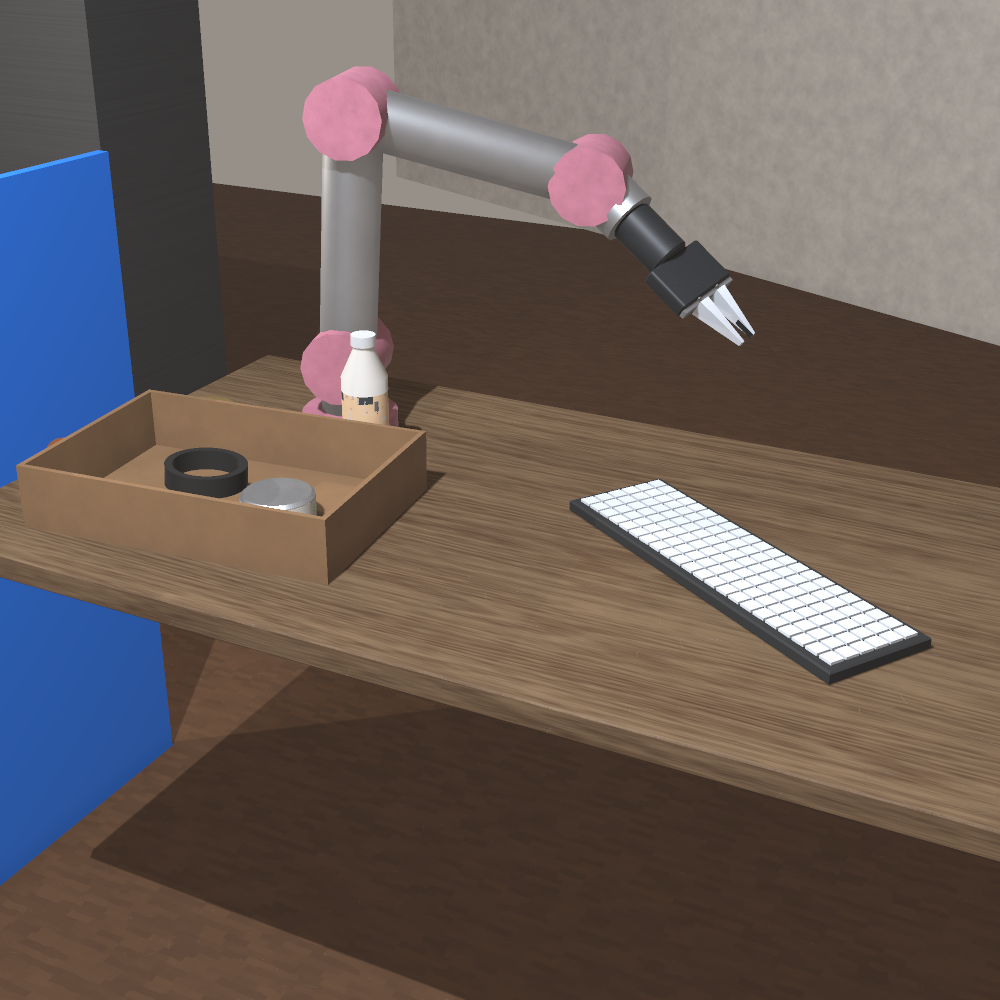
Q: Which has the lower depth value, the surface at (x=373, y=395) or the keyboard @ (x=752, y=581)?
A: the keyboard @ (x=752, y=581)
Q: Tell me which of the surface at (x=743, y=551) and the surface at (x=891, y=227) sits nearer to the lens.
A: the surface at (x=743, y=551)
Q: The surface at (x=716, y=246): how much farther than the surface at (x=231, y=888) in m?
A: about 3.38 m
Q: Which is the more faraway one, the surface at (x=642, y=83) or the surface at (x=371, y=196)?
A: the surface at (x=642, y=83)
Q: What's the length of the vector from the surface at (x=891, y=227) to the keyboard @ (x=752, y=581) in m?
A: about 3.84 m
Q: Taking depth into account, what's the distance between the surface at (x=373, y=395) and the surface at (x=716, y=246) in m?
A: about 4.16 m
